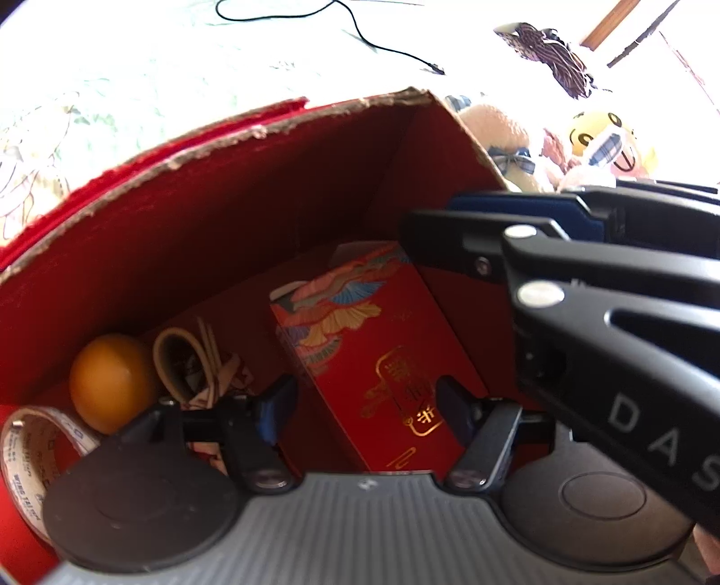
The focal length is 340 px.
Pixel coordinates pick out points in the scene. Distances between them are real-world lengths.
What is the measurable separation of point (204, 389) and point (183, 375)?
0.049ft

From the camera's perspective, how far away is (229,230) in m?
0.14

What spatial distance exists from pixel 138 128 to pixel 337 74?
201 millimetres

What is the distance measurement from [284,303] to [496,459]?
12.9cm

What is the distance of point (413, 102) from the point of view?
0.12 m

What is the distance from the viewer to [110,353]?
0.13 m

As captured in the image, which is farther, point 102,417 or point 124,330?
point 124,330

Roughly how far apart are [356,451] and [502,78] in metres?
0.47

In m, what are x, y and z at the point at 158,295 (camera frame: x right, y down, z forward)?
(-0.109, -0.002, 0.148)

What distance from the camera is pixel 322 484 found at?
0.06 meters

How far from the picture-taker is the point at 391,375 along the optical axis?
6.70 inches

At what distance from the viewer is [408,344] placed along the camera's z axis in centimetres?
17.8

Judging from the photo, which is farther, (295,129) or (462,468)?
(295,129)

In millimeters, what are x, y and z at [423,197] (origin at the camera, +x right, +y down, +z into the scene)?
(26, -49, 156)

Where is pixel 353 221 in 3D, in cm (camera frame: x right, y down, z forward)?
(-1.1, -5.0, 21.3)

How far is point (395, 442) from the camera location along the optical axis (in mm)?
160

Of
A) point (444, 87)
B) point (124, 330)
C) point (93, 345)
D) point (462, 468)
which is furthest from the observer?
point (444, 87)

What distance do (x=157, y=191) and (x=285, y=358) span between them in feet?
0.41

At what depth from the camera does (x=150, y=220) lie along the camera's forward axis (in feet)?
0.32

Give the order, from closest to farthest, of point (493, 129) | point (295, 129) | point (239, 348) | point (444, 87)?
point (295, 129)
point (239, 348)
point (493, 129)
point (444, 87)

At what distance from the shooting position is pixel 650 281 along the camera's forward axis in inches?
1.58

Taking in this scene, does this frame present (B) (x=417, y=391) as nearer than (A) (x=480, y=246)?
No

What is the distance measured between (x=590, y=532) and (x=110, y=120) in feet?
1.29
